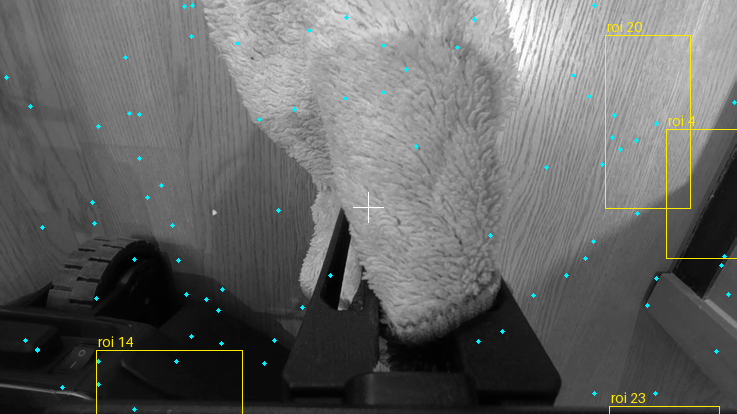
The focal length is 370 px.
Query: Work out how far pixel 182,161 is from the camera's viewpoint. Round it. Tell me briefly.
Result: 0.44 metres from the camera.
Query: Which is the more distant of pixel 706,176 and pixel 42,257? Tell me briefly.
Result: Pixel 42,257, by depth.
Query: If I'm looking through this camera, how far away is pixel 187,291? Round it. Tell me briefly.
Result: About 0.52 metres.
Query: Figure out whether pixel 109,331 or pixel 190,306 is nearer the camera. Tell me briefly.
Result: Pixel 109,331 is nearer.
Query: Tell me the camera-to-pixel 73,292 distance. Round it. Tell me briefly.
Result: About 0.39 metres.
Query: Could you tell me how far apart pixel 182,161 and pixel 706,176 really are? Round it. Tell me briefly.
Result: Approximately 0.56 metres.
